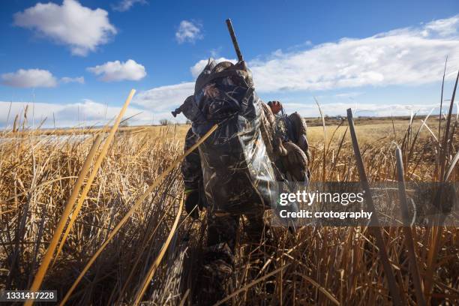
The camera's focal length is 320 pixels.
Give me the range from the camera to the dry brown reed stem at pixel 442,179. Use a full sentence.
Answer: The distance between the lens and the dry brown reed stem at pixel 442,179 is 1.35 m.
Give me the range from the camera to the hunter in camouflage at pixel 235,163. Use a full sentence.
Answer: The distance between the lens and the hunter in camouflage at pixel 235,163 is 1.66 m.
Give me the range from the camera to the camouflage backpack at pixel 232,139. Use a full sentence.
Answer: The distance between the lens and the camouflage backpack at pixel 232,139 is 1.65 m.
